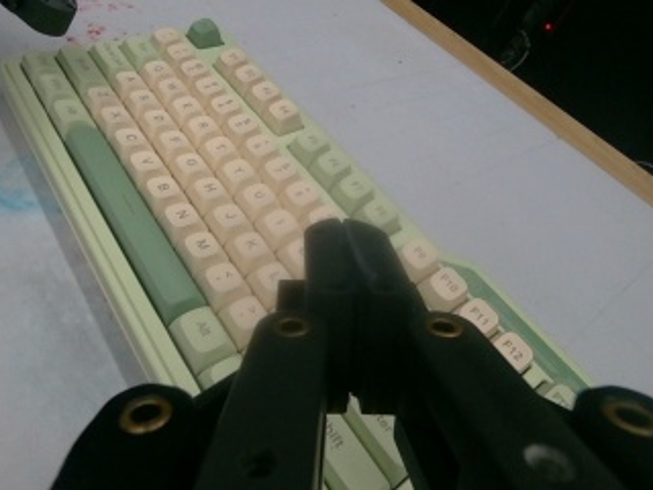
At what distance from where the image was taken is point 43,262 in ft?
0.639

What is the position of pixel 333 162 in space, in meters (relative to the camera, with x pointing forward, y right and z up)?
(0.234, 0.003, 0.043)

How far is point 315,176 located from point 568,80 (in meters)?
1.794

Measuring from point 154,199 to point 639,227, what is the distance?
1.143 ft

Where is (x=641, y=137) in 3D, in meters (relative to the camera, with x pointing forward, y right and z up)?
(1.482, 1.022, 0.348)

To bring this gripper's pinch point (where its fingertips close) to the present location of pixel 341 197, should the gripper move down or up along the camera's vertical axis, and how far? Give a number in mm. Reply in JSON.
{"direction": "up", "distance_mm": 31}

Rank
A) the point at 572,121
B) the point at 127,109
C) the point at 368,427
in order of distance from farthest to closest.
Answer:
the point at 572,121 → the point at 127,109 → the point at 368,427

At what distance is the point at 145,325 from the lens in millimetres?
168

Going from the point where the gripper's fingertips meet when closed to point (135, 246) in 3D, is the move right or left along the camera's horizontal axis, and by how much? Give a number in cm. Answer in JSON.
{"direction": "left", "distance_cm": 8.3}

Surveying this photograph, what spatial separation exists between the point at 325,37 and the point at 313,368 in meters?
0.403

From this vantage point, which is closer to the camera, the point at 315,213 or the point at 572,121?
the point at 315,213

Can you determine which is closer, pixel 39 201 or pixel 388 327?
pixel 388 327

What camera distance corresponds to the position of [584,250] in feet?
1.016

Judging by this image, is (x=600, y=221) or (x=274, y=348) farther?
(x=600, y=221)

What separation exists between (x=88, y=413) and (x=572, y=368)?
0.658ft

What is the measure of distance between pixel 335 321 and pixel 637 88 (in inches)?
70.67

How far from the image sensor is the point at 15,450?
0.148 metres

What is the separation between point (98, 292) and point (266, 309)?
0.254 ft

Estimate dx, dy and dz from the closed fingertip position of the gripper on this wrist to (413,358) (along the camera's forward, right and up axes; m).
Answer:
(-0.040, 0.011, -0.012)

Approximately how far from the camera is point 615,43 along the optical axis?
5.000ft

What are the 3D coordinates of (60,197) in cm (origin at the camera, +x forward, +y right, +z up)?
(20.4, -12.7, 2.3)

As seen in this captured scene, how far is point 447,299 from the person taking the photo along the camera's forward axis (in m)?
0.196

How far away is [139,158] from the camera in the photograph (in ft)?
0.689

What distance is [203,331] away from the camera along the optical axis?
0.165 meters

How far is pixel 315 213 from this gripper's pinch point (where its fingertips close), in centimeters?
10.3

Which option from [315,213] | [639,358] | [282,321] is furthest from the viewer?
[639,358]

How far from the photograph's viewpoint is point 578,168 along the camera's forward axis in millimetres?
377
